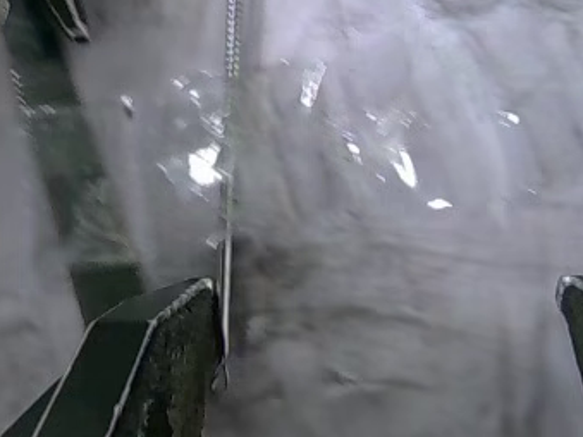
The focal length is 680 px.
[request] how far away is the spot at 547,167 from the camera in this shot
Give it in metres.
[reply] about 0.113 m
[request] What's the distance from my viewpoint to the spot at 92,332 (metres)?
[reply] about 0.084 m
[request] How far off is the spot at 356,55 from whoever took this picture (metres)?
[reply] about 0.125 m
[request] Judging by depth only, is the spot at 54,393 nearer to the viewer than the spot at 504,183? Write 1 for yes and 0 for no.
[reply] 1
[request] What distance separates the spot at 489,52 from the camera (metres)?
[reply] about 0.123 m
